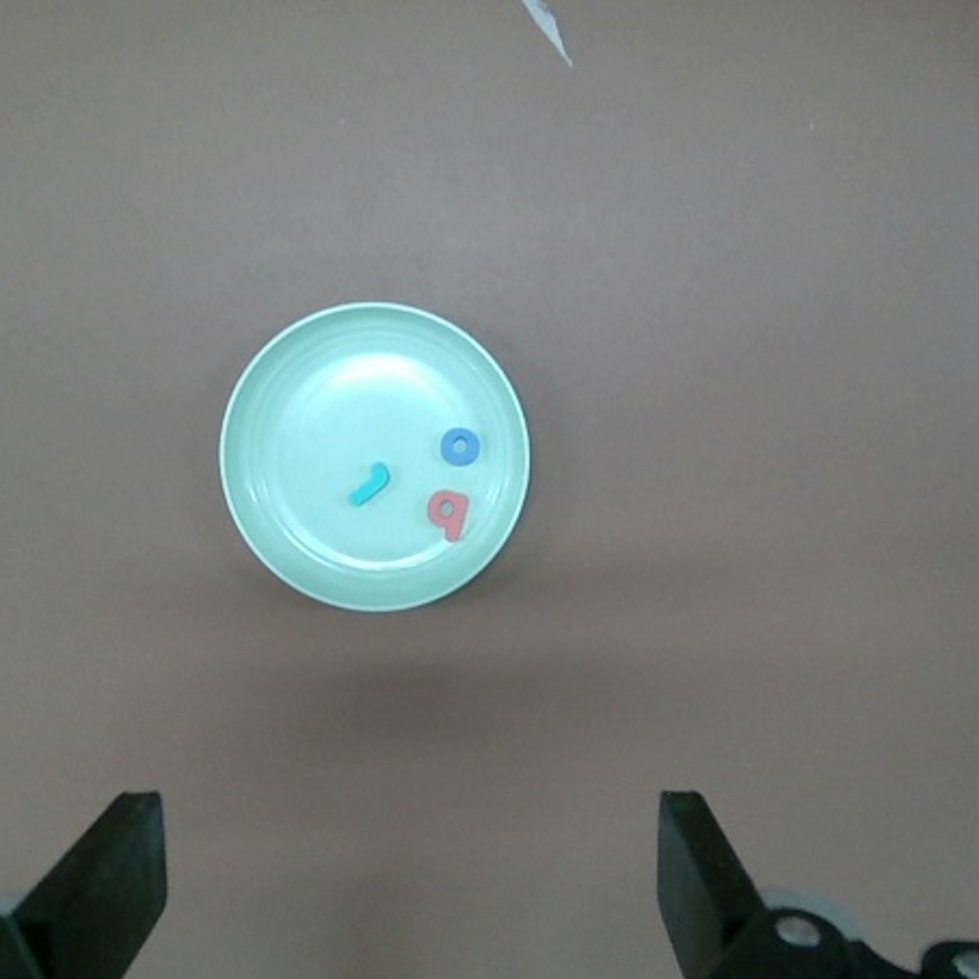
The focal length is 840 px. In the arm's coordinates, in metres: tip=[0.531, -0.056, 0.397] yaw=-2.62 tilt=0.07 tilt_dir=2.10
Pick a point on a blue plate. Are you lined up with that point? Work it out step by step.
Blue plate: at (377, 463)
Where the gripper would land: (451, 491)
Error right in the image: about -0.049 m
Error up in the image: about 0.020 m
Image right, in the arm's axes = (cos(yaw), sin(yaw)) = (cos(-2.62), sin(-2.62)) = (-0.867, -0.498)
Image up, in the arm's axes = (-sin(yaw), cos(yaw)) = (0.498, -0.867)
Move = error right * image right + error up * image up = -0.049 * (-0.867, -0.498) + 0.020 * (0.498, -0.867) = (0.052, 0.007) m
Goal = tip + move = (0.531, -0.056) + (0.052, 0.007) = (0.583, -0.049) m
Distance to move = sqrt(0.052^2 + 0.007^2) = 0.052 m
Lined up (within 0.02 m)? 0.052 >= 0.02, so no
